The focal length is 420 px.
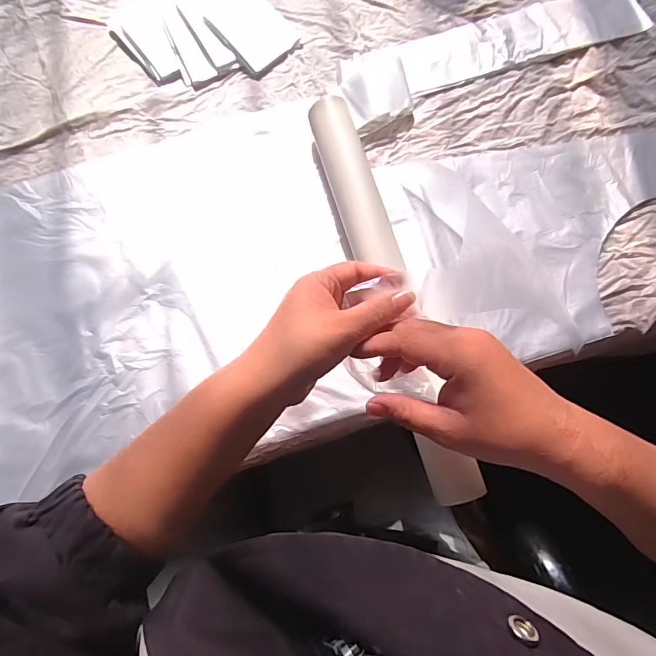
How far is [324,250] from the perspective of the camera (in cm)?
40.5

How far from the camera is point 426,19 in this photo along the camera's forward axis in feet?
1.51

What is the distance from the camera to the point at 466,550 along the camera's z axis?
434 mm

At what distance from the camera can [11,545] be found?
0.643 ft

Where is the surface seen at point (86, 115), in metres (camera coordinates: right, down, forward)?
(-0.241, -0.211, 0.427)

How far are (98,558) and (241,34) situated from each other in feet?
1.57

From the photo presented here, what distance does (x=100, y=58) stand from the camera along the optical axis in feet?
1.47

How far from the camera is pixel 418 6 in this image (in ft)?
1.52

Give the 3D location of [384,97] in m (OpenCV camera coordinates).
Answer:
(0.055, -0.225, 0.426)

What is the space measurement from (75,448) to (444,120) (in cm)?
45.5

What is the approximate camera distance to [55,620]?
18.5 centimetres

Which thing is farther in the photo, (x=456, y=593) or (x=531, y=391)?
(x=531, y=391)

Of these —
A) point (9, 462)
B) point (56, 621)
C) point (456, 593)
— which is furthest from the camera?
point (9, 462)

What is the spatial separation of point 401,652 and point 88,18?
61.2 cm

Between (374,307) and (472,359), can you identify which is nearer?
(472,359)

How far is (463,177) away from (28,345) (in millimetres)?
428

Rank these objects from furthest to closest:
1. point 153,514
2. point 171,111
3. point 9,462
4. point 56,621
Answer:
point 171,111, point 9,462, point 153,514, point 56,621

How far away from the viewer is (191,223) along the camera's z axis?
0.41 m

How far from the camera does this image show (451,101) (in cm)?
43.7

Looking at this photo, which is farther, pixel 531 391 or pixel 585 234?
pixel 585 234

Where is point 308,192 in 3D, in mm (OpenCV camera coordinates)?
(-19, -132, 420)

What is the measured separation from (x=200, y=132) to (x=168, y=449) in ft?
1.09

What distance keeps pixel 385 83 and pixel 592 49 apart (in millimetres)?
216
